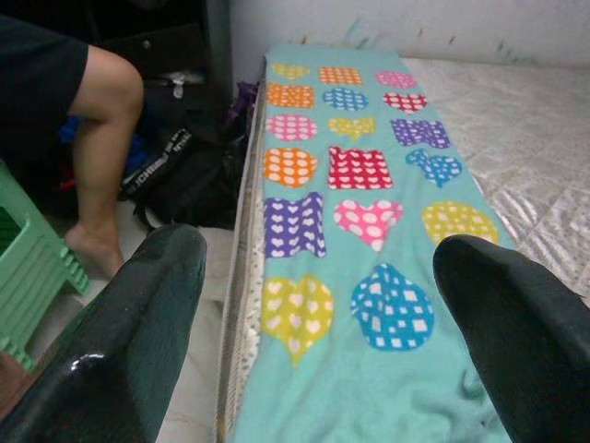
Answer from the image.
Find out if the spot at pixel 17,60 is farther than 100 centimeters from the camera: no
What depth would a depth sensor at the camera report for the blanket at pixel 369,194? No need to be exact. 72 centimeters
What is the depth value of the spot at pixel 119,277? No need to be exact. 7 centimeters
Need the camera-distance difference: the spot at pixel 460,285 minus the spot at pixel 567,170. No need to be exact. -76 centimeters
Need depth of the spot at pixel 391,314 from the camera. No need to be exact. 51 centimeters
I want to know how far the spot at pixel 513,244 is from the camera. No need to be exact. 65 centimeters
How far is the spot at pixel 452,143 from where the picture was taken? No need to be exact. 91 centimeters
